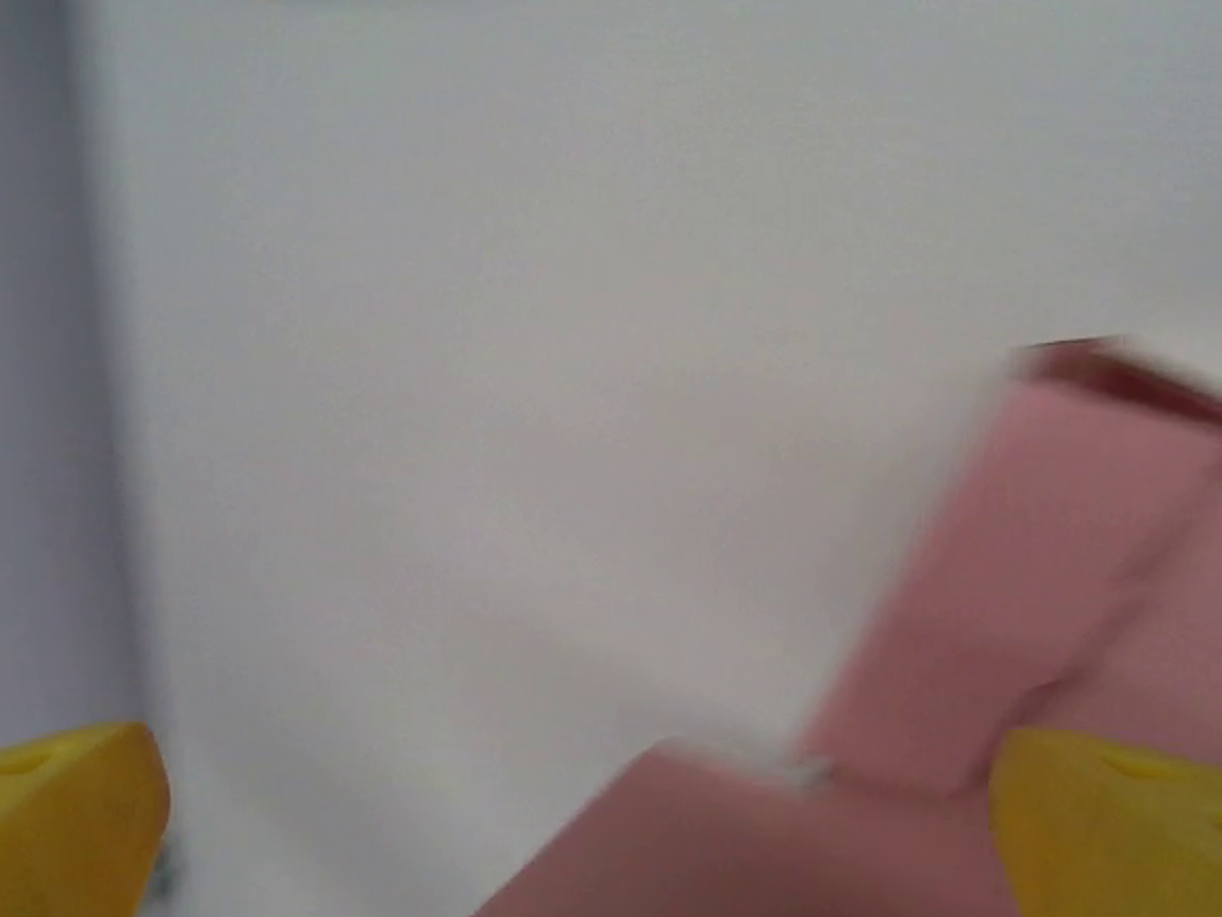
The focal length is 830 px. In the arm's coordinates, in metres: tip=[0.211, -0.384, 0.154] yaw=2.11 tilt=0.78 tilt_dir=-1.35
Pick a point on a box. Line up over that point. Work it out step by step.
Box: pixel (1058, 543)
Going straight down, the gripper lands at: (981, 519)
Error right in the picture ≈ 0.015 m
Error up in the picture ≈ -0.002 m
Picture right, in the arm's axes = (cos(yaw), sin(yaw)) = (cos(2.11), sin(2.11)) = (-0.513, 0.858)
Picture up, in the arm's axes = (-sin(yaw), cos(yaw)) = (-0.858, -0.513)
Move = error right × picture right + error up × picture up = 0.015 × (-0.513, 0.858) + (-0.002) × (-0.858, -0.513) = (-0.006, 0.014) m
New position = tip + move = (0.211, -0.384) + (-0.006, 0.014) = (0.205, -0.370) m
Length of the move = √((-0.006)² + 0.014²) = 0.015 m
Lined up before moving (within 0.02 m)? 0.015 < 0.02, so yes
